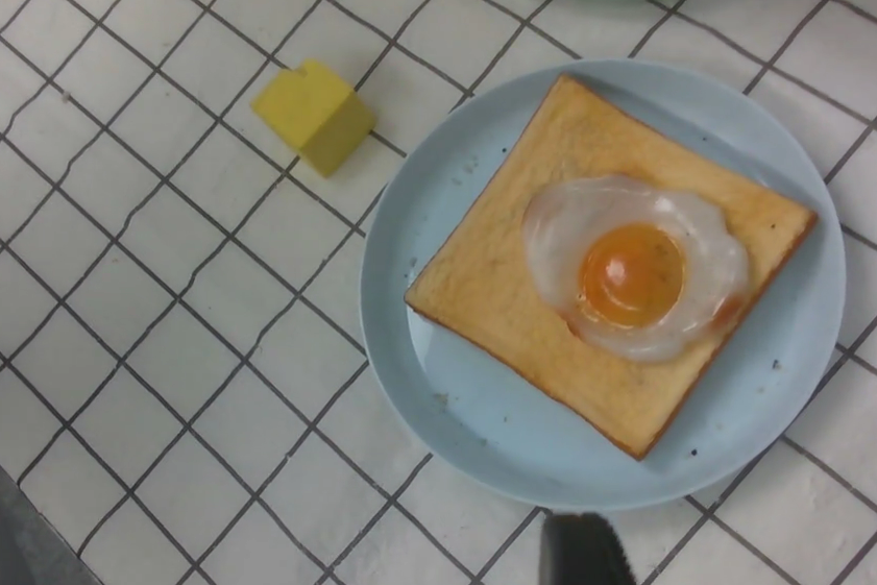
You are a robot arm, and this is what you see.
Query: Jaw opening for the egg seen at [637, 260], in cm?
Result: Somewhere near 9 cm.
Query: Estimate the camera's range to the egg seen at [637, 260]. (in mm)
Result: Estimated at 363 mm.
